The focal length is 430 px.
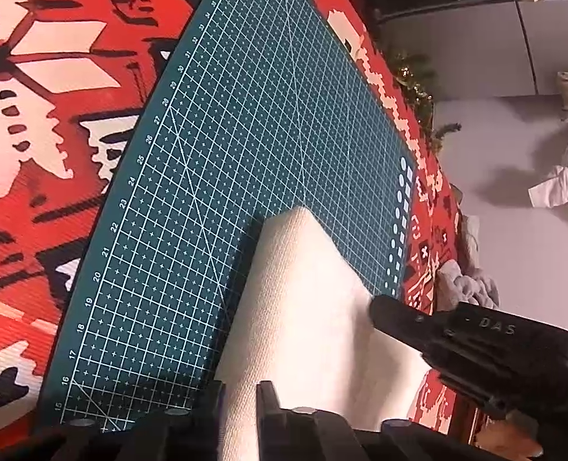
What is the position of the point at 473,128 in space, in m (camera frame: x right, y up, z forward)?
(0.835, 0.467, 1.744)

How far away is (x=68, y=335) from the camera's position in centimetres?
13.3

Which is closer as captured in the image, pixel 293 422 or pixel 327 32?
pixel 293 422

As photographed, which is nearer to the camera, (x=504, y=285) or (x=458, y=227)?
(x=458, y=227)

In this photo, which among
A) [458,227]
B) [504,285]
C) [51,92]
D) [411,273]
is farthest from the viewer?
[504,285]

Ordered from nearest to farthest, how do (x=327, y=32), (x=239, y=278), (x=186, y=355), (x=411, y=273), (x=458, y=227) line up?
(x=186, y=355)
(x=239, y=278)
(x=327, y=32)
(x=411, y=273)
(x=458, y=227)

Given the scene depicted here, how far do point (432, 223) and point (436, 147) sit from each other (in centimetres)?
145.5

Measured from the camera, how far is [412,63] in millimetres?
1566

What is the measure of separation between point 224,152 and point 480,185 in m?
1.65

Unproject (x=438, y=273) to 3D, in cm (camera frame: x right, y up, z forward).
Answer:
(18.2, -4.6, 48.4)

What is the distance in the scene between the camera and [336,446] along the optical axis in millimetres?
81

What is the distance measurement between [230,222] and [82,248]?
78 millimetres

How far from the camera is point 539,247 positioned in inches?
53.83

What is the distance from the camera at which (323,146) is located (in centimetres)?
28.1

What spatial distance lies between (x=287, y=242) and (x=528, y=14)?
5.252 ft

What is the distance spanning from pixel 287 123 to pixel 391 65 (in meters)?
1.45

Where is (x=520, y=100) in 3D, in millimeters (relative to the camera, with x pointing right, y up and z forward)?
(1043, 605, 1648)

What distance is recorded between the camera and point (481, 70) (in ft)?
5.16

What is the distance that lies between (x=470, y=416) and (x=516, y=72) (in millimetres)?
1342

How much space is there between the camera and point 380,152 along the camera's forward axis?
1.172ft

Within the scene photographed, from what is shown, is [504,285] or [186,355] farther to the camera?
[504,285]

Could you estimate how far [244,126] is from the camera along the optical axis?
21.6 cm

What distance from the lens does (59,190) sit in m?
0.14
